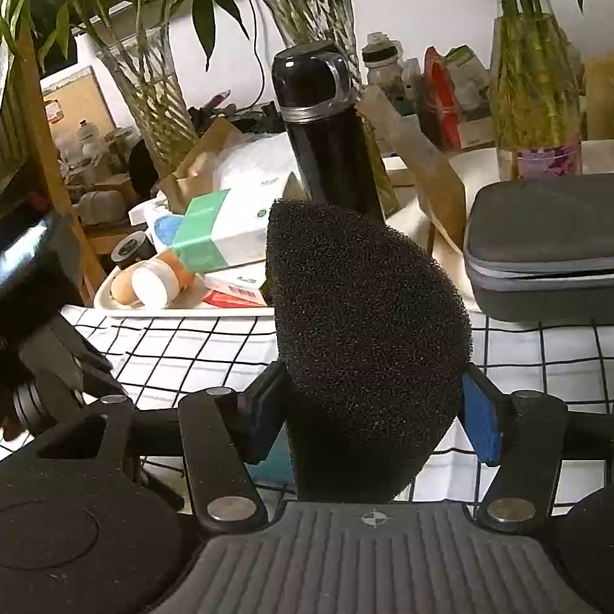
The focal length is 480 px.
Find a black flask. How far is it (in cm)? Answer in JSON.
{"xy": [311, 76], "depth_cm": 33.7}
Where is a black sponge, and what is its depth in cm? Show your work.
Location: (374, 334)
Opposite edges: (279, 358), (469, 334)
Span in pixels = sqrt((469 - 279)^2 + (358 - 334)^2) = 192 px
True span: about 4.9 cm
Depth = focal length * true span / span in pixels = 480 * 4.9 / 192 = 12.2 cm
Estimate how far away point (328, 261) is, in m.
0.118
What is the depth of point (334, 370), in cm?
11.7
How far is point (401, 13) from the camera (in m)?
0.906
